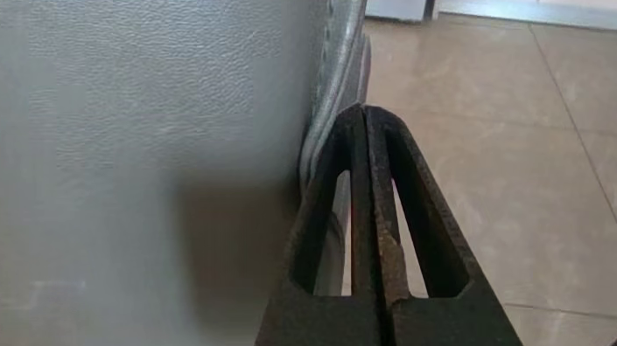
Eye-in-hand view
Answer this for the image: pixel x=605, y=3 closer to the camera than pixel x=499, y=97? no
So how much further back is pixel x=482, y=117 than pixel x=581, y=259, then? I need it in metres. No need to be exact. 0.3 m
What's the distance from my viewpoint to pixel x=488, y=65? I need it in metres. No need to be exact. 1.6 m
